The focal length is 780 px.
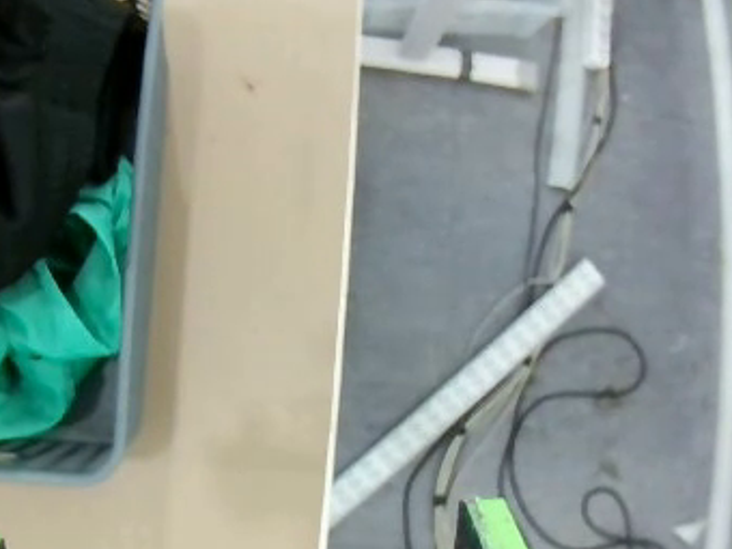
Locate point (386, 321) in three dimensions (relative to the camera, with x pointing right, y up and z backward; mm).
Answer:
(39, -88, -1468)

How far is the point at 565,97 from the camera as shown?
5.164ft

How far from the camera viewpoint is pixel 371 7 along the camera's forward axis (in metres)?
1.422

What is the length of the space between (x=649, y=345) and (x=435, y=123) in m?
0.615

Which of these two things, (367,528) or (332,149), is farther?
(367,528)

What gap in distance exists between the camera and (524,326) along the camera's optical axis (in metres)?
1.488

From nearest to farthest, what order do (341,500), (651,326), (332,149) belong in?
(332,149) → (341,500) → (651,326)

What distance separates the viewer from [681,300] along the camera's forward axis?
1.557 meters

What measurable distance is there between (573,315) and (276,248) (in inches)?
43.56

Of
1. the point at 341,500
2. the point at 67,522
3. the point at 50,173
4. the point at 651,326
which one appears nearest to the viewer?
the point at 50,173

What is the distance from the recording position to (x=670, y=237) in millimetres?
1570

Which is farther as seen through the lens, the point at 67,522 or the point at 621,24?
the point at 621,24

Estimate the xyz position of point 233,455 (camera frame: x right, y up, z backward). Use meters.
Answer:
(-0.085, -0.118, -0.497)

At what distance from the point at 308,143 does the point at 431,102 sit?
1045 mm

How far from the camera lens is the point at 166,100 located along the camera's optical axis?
1.715ft

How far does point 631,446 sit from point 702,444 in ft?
0.571

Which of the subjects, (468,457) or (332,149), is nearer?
(332,149)

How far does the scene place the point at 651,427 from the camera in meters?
1.511

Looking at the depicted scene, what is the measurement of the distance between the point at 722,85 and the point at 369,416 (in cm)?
108.0

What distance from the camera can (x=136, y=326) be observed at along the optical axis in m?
0.413

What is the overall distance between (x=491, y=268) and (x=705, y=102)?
65.2 centimetres

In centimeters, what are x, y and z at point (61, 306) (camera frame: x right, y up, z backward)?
(-15.3, -1.4, -37.4)

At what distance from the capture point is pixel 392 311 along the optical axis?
1.472 m
